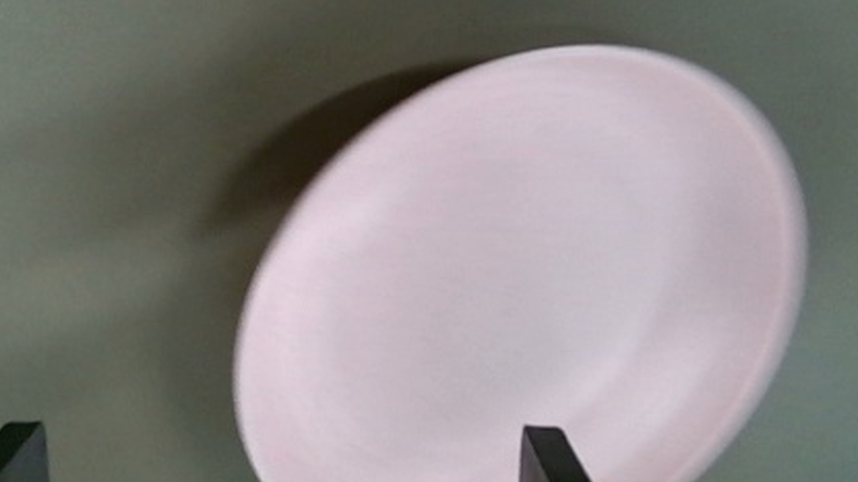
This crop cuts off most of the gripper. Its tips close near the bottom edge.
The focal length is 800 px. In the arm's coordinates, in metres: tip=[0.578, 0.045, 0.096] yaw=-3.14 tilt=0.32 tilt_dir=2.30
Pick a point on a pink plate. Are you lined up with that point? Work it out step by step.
Pink plate: pixel (559, 241)
Spot straight below the gripper: (242, 316)
Offset right in the picture ≈ 0.112 m
Offset up in the picture ≈ -0.001 m
Picture right, in the arm's axes = (cos(yaw), sin(yaw)) = (cos(-3.14), sin(-3.14)) = (-1.000, -0.002)
Picture up, in the arm's axes = (-sin(yaw), cos(yaw)) = (0.002, -1.000)
Move = offset right × picture right + offset up × picture up = 0.112 × (-1.000, -0.002) + (-0.001) × (0.002, -1.000) = (-0.112, 0.001) m
Target = tip + move = (0.578, 0.045) + (-0.112, 0.001) = (0.466, 0.046) m
Distance to move = √((-0.112)² + 0.001²) = 0.112 m
Lined up (within 0.02 m)? 0.112 ≥ 0.02, so no
